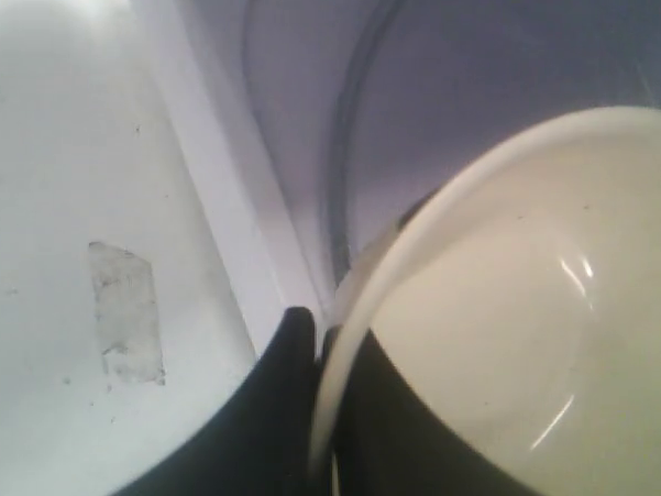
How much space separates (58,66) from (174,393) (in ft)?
0.39

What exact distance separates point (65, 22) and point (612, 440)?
22.0 centimetres

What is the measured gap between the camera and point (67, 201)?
181mm

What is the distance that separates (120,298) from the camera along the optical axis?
0.19 m

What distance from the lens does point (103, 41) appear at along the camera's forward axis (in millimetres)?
193

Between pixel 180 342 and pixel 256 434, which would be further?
pixel 180 342

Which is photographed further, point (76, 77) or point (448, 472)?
point (76, 77)

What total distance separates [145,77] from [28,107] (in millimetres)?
42

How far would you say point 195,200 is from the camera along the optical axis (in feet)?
0.68

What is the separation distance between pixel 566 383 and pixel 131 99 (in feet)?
0.57

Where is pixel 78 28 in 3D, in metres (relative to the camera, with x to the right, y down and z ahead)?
(-0.088, -0.077, 0.189)

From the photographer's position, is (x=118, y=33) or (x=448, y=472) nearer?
(x=448, y=472)

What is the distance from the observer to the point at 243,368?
0.21 metres

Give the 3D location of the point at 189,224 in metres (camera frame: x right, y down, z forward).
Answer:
(-0.053, -0.009, 0.205)

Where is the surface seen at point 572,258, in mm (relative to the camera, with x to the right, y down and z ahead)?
(71, 3, 160)

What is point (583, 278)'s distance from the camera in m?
0.16

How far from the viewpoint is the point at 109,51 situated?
0.19 m

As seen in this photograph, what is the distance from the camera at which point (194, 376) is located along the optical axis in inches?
7.88

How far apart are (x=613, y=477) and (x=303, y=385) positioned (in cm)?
11.5

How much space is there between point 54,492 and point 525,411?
146mm

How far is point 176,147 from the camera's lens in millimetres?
205
